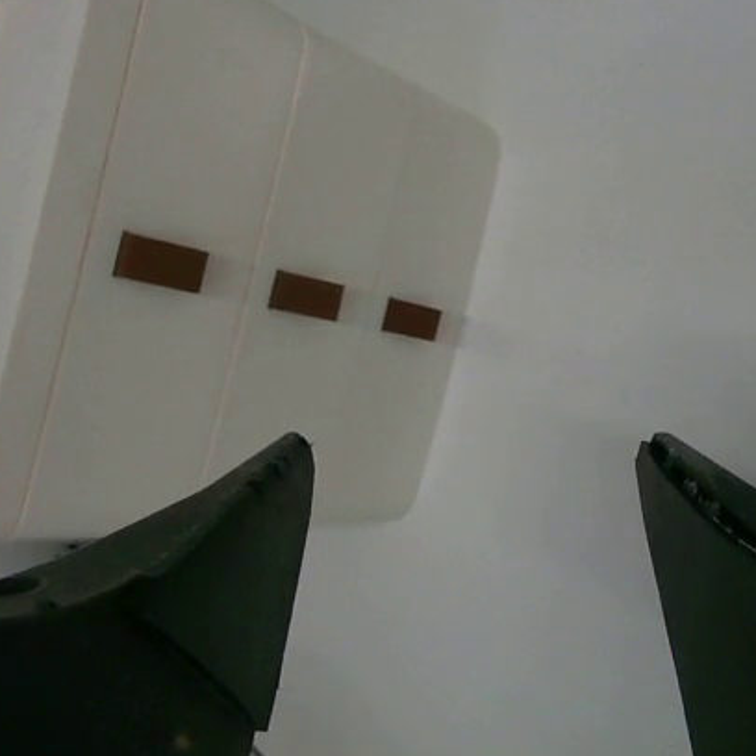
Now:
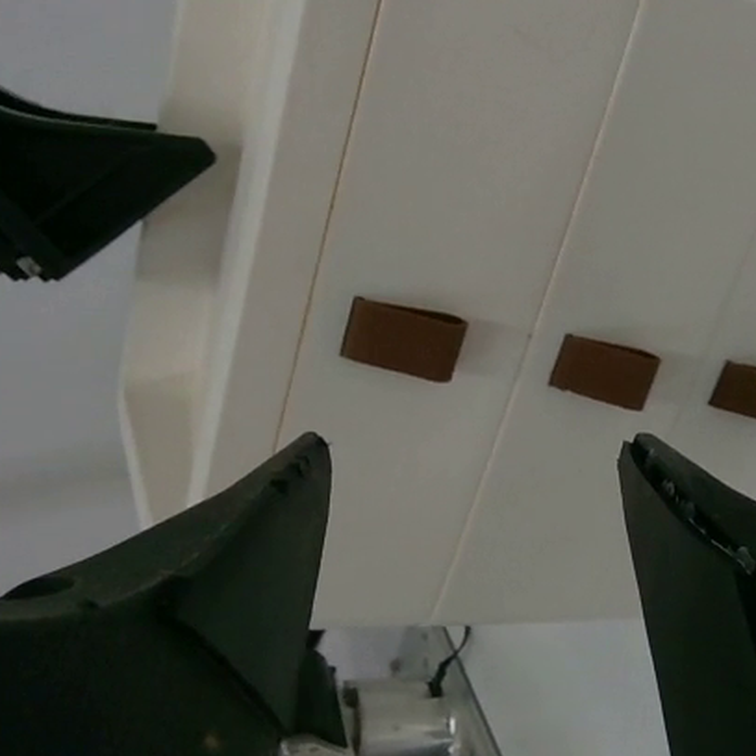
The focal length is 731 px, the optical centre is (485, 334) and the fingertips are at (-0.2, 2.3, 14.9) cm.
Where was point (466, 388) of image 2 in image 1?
[209, 305]
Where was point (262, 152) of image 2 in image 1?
[46, 124]
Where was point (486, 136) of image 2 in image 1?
[212, 123]
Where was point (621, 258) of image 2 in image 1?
[310, 215]
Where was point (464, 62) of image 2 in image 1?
[194, 71]
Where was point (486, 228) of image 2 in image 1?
[216, 187]
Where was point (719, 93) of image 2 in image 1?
[360, 110]
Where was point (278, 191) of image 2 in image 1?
[66, 148]
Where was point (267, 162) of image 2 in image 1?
[55, 125]
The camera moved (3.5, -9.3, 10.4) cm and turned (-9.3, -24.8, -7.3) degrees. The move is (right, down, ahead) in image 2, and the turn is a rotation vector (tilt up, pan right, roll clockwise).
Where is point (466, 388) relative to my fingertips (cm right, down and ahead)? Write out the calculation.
In image 1: (209, 305)
Lens distortion: small
With the camera's turn undone = (209, 305) rotated by (9.3, 24.8, 7.3) degrees = (548, 174)
Disparity in y = 174 - 388 = -214 px
Pixels from centre = 174 - 334 = -160 px
Depth = (focal length * move down - pixels from centre * move ahead) / disparity = (731 * (-9.3) - (-160) * 10.4) / (-214) = (-6798.3 - (-1664)) / (-214) = -5134.3 / (-214) = 24.0 cm
Right of the camera = (x - centre x) * depth / focal length = (466 - 485) * 24.0 / 731 = -0.6 cm
Down from the camera = (y - centre y) * depth / focal length = (388 - 334) * 24.0 / 731 = 1.8 cm
From the fingertips = (right, down, depth) - fingertips = (-0.6, 1.8, 24.0) - (-0.2, 2.3, 14.9) = (-0.4, -0.5, 9.1) cm
Between the fingers? no
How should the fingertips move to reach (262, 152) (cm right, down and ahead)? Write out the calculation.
In image 1: (46, 124)
Lens distortion: small
With the camera's turn undone = (46, 124) rotated by (9.3, 24.8, 7.3) degrees = (425, -6)
Disparity in x = 425 - 262 = 163 px
Pixels from centre = 425 - 485 = -60 px
Depth = (focal length * move right - pixels from centre * move ahead) / disparity = (731 * 3.5 - (-60) * 10.4) / 163 = (2558.5 - (-624)) / 163 = 3182.5 / 163 = 19.5 cm
Right of the camera = (x - centre x) * depth / focal length = (262 - 485) * 19.5 / 731 = -5.9 cm
Down from the camera = (y - centre y) * depth / focal length = (152 - 334) * 19.5 / 731 = -4.9 cm
From the fingertips = (right, down, depth) - fingertips = (-5.9, -4.9, 19.5) - (-0.2, 2.3, 14.9) = (-5.7, -7.2, 4.6) cm
Between the fingers? no
